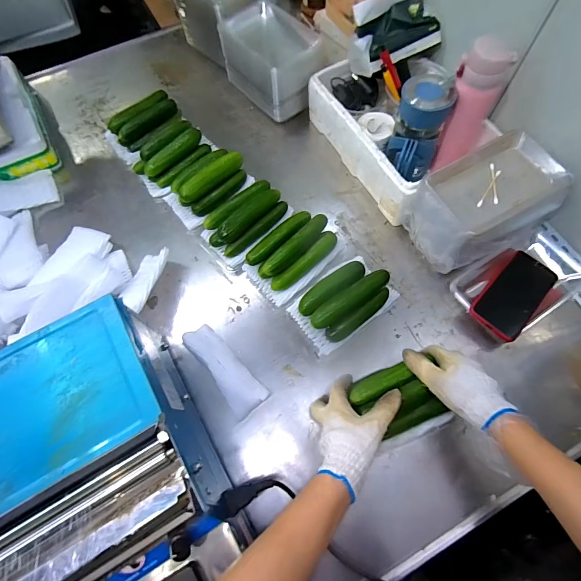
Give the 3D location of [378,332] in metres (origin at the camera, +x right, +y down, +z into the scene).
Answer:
(0.144, 0.069, 0.568)

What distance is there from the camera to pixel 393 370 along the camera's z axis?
477 mm

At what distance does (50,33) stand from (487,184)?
1.388m

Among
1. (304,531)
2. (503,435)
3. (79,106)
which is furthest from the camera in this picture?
(79,106)

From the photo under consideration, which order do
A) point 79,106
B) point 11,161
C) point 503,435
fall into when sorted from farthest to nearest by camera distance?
point 79,106
point 11,161
point 503,435

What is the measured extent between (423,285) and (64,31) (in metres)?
1.419

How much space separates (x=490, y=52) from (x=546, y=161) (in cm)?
18.3

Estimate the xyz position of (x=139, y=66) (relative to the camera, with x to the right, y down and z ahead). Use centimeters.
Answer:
(-36.3, -53.8, 83.0)

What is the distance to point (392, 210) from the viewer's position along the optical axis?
61.6cm

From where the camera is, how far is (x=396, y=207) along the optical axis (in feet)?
1.963

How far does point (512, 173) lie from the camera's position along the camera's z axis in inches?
20.68

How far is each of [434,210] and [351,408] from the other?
0.314 meters

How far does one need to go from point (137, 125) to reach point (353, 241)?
18.85 inches

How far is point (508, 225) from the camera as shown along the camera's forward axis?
49.4 cm

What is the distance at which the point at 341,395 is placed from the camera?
0.460 metres

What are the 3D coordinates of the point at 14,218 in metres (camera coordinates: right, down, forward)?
(-0.515, -0.135, 0.645)

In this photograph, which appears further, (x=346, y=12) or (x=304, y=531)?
(x=346, y=12)

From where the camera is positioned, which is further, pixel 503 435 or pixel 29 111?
pixel 29 111

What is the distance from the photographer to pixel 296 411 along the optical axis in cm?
53.1

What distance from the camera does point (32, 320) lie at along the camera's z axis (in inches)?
19.74

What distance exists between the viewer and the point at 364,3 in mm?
580

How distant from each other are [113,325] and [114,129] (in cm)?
47.0
